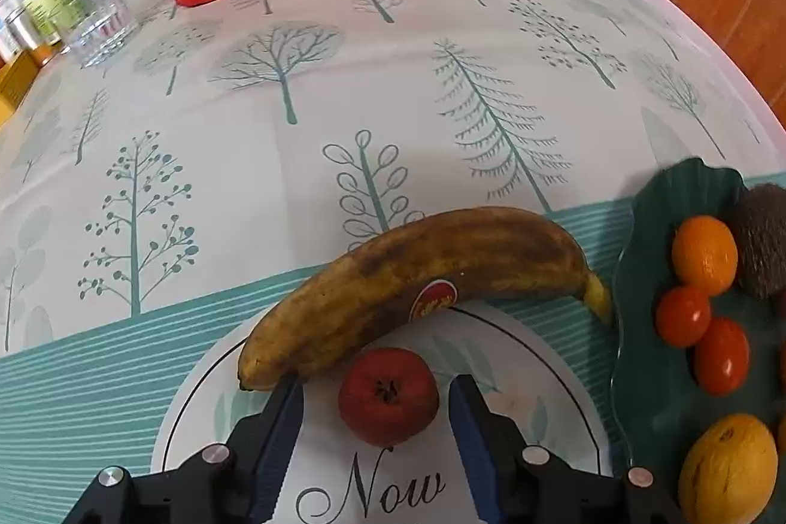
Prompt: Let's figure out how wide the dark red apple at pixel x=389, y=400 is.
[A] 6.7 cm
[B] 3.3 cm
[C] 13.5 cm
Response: B

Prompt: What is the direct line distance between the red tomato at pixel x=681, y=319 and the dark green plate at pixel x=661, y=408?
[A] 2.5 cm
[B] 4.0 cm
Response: B

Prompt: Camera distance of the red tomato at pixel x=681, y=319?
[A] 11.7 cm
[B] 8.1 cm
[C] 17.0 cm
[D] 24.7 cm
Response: A

